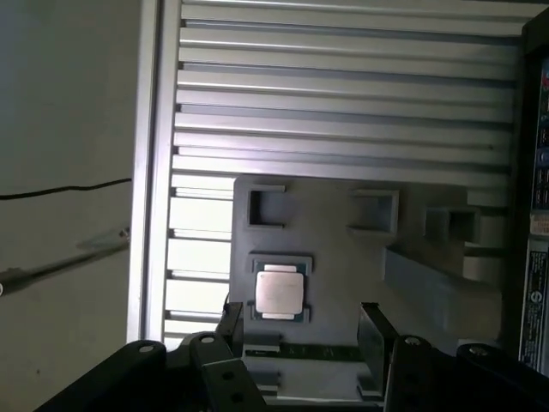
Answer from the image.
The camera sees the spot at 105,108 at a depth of 1167 millimetres.
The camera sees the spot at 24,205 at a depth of 1179 millimetres.
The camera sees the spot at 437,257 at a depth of 315 millimetres.
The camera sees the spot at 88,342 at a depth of 1199 millimetres.
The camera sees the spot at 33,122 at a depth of 1172 millimetres.
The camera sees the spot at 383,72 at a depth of 315 millimetres.
